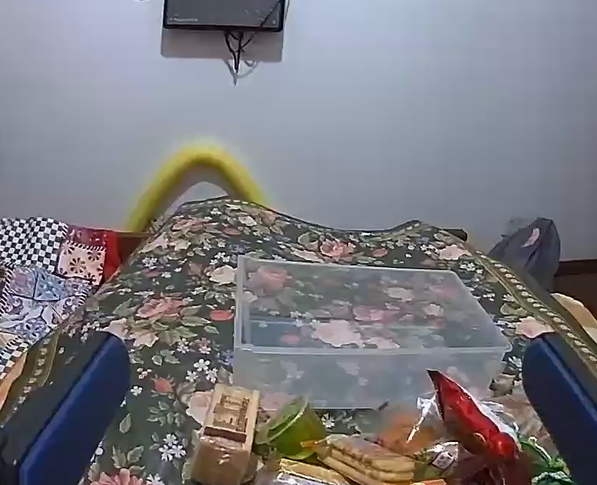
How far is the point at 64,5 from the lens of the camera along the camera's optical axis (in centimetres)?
133.9

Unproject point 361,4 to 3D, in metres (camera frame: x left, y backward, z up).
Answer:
(-0.209, -1.468, 0.818)

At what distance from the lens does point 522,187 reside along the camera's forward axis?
1.831 metres

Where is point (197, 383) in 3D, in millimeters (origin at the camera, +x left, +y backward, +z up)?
(97, -433, -136)

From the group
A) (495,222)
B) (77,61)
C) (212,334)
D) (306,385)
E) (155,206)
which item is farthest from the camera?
(495,222)

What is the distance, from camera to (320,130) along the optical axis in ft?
5.372

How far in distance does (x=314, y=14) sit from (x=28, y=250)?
116.1 centimetres

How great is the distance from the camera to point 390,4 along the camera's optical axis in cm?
147.6

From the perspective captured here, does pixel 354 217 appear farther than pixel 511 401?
Yes

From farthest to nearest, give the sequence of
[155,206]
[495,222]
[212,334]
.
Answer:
[495,222]
[155,206]
[212,334]

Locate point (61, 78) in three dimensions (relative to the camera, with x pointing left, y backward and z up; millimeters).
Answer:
(843, -1438, 554)

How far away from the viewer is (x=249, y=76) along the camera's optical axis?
153.2 centimetres

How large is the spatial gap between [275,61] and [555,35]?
114.7 centimetres

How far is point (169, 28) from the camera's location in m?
1.392

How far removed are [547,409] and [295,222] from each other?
31.89 inches

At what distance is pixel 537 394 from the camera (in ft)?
0.341

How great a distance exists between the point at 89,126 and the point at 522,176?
67.46 inches

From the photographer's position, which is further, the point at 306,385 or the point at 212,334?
the point at 212,334

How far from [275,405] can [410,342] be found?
197mm

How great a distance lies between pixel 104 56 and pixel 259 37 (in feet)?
1.788

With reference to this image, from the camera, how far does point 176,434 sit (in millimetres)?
371

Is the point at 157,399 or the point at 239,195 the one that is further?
the point at 239,195

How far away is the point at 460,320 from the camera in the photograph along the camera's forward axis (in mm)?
502
